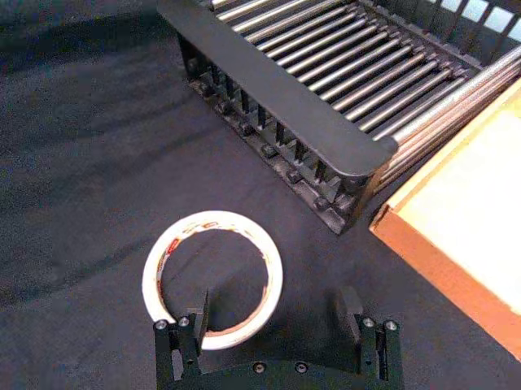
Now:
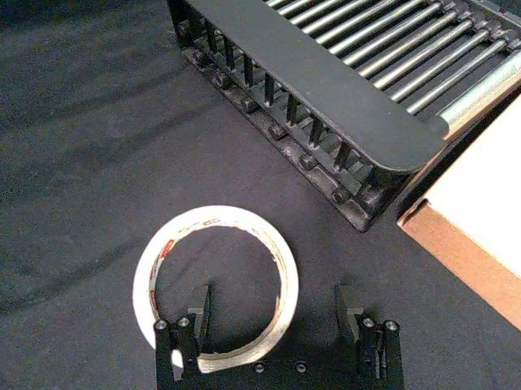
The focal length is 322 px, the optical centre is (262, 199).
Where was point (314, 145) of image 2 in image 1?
[298, 161]
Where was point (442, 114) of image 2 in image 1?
[394, 136]
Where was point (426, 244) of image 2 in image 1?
[392, 246]
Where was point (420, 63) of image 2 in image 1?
[393, 96]
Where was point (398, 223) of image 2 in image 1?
[370, 228]
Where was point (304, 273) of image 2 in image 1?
[289, 268]
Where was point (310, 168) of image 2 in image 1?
[296, 181]
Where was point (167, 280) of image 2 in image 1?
[171, 273]
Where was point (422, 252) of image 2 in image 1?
[390, 252]
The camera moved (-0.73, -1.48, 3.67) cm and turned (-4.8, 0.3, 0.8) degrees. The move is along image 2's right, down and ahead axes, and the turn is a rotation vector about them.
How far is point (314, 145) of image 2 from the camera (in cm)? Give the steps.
Same point in image 1: (298, 161)
Lens distortion: small
With the camera's turn undone = (298, 161) rotated by (4.8, -0.3, -0.8) degrees = (296, 133)
Shift in x = 296 - 314 = -18 px
Pixels from centre = 296 - 262 = 34 px
Depth = (focal length × move right - pixels from centre × move ahead) / shift = (322 × (-0.73) - 34 × 3.67) / (-18) = (-235.06 - 124.78) / (-18) = -359.84 / (-18) = 20.0 cm
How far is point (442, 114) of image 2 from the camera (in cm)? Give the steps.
Same point in image 1: (394, 136)
Lens distortion: small
With the camera's turn undone = (394, 136) rotated by (4.8, -0.3, -0.8) degrees = (394, 106)
Shift in x = 394 - 442 = -48 px
Pixels from centre = 394 - 262 = 132 px
Depth = (focal length × move right - pixels from centre × move ahead) / shift = (322 × (-0.73) - 132 × 3.67) / (-48) = (-235.06 - 484.44) / (-48) = -719.5 / (-48) = 15.0 cm
